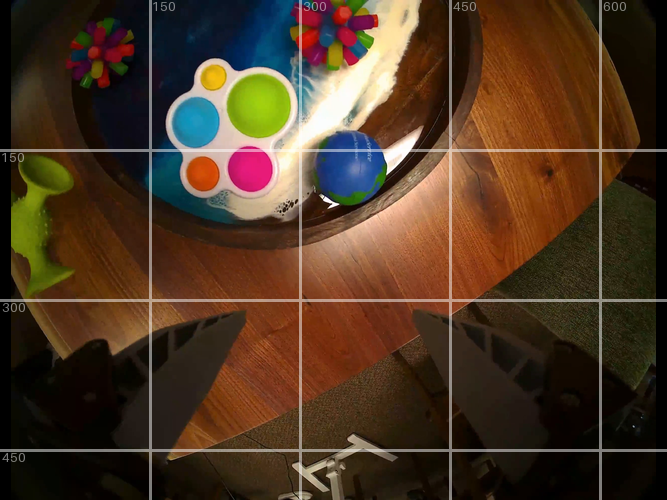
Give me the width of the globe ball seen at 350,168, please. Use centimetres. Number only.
5.9
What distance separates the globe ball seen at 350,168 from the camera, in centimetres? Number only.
18.8
